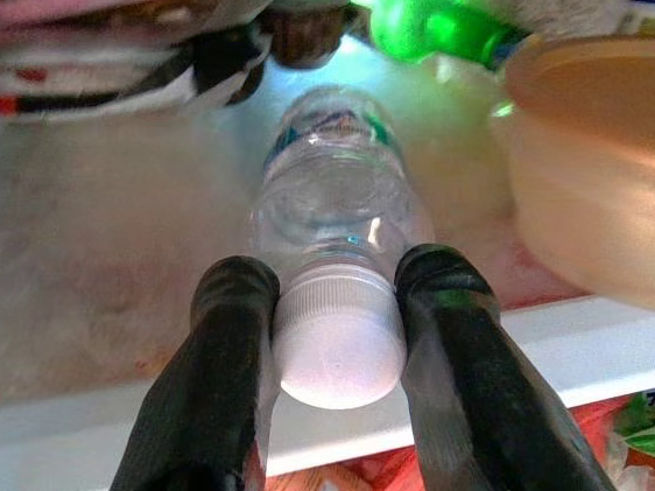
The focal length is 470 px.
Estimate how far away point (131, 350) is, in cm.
15.0
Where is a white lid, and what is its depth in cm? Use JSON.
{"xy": [338, 341], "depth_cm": 8.8}
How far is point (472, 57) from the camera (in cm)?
30.9
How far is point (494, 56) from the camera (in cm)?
28.7
